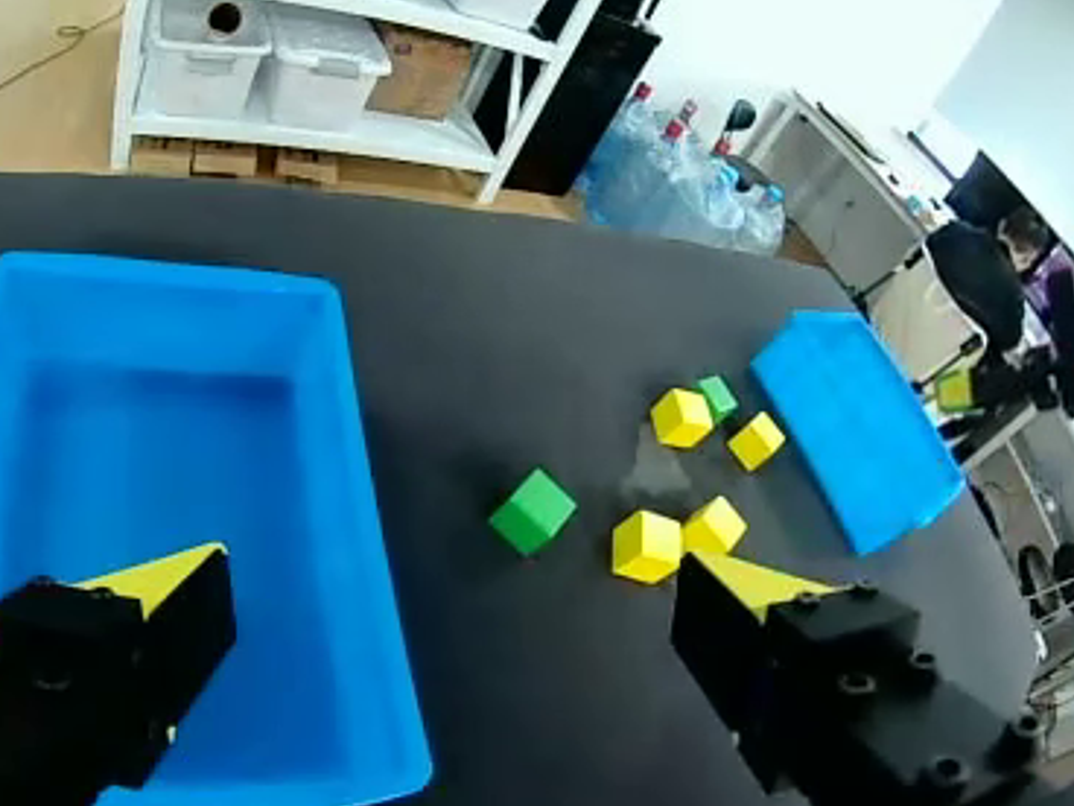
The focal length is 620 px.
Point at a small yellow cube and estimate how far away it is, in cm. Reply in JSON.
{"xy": [757, 442], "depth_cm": 42.8}
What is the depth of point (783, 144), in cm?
256.6
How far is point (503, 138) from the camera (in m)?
1.793
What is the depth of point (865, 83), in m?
2.366
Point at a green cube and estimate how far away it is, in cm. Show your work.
Pixel: (535, 509)
Edges: (507, 539), (558, 487)
Apparent span = √((558 - 507)² + (539 - 487)²) = 73 px
Actual span ≈ 3.9 cm
Depth = focal length · actual span / apparent span = 620 · 3.9 / 73 = 33.1 cm
